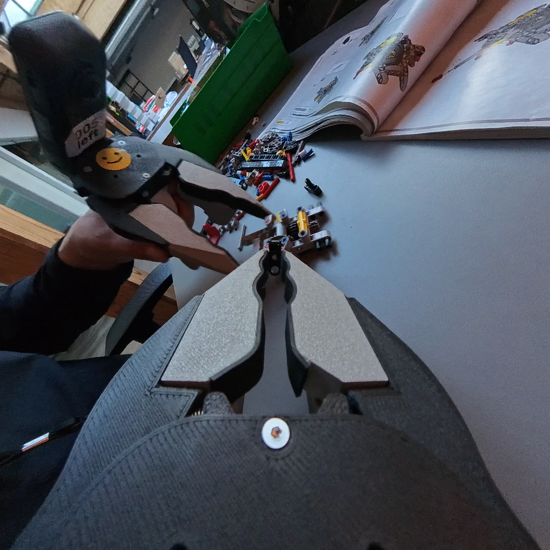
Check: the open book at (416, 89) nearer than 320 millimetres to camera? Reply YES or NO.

YES

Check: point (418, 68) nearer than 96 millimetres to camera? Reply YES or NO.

NO

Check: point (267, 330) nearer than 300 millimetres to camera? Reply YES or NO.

YES

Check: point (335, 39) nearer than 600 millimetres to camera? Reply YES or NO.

YES

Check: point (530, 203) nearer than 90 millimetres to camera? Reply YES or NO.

NO

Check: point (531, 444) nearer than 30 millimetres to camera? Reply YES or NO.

NO

